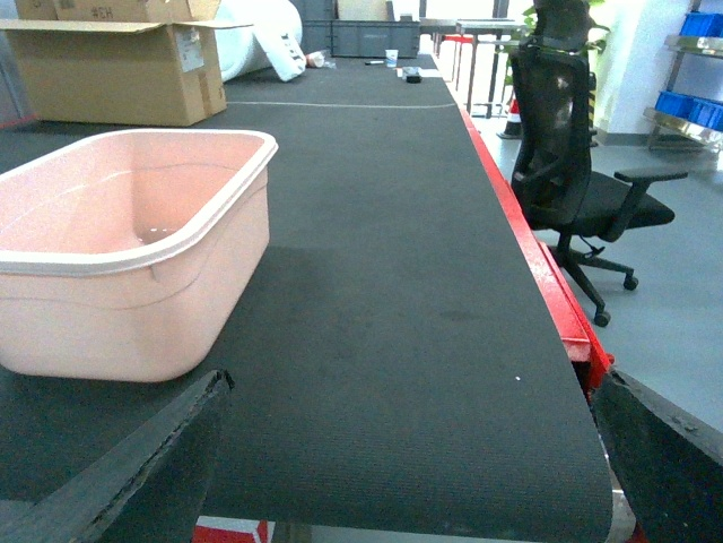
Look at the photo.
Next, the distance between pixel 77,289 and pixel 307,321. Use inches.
My estimate is 8.6 in.
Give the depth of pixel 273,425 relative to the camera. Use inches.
I'd estimate 14.5 in.
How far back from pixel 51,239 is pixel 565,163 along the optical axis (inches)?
by 43.4 in
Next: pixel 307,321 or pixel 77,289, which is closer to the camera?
Pixel 77,289 is closer to the camera.
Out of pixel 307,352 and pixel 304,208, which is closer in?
Going with pixel 307,352.
